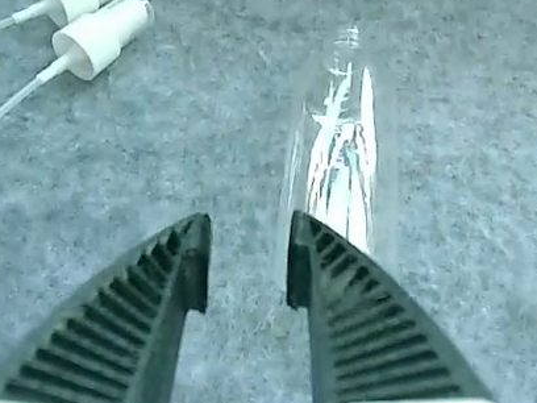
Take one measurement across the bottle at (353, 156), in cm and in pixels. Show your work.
Real size ≈ 4.5 cm
Endpoints: (287, 155), (395, 157)
Size in the image = √((395 − 287)² + (157 − 155)²) = 108 px
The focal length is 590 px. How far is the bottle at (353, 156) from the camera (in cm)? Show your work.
Distance = focal length × real size / size in the image = 590 × 4.5 / 108 = 24.6 cm
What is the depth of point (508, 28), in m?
0.296
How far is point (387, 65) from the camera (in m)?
0.273
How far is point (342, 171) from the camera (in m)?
0.238
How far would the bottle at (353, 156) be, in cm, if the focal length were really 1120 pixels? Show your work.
Distance = focal length × real size / size in the image = 1120 × 4.5 / 108 = 46.7 cm
